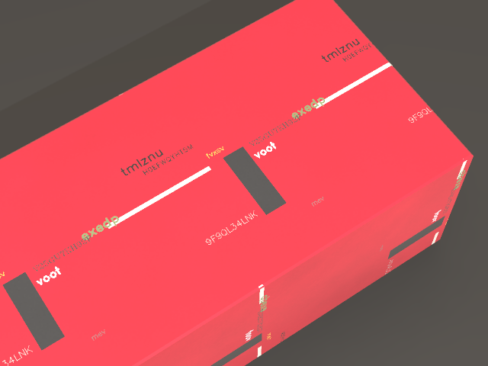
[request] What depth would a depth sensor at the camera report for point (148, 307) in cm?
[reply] 31.4
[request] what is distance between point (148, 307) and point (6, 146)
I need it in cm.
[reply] 13.9
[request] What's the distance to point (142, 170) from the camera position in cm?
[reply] 33.8
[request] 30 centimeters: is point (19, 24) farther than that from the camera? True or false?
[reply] True.
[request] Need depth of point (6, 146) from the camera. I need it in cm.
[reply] 42.1
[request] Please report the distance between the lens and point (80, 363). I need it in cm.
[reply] 30.5
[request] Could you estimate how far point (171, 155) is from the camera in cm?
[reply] 34.0
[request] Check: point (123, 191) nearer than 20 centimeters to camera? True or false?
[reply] False.
